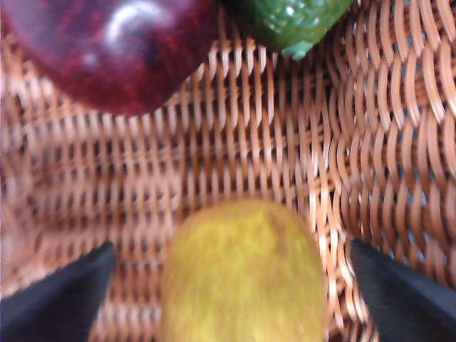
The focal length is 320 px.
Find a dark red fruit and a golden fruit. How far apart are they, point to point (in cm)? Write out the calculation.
Dark red fruit: at (107, 50), depth ≈ 8.6 cm
Golden fruit: at (242, 273), depth ≈ 9.5 cm
Difference across the image ≈ 7.2 cm
Depth difference = 9.5 - 8.6 = 0.9 cm
Straight-line distance = sqrt(difference across the image^2 + depth difference^2) = sqrt(7.2^2 + 0.9^2) = 7.3 cm
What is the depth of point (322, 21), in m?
0.102
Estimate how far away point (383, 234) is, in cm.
11.4
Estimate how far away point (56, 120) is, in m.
0.139
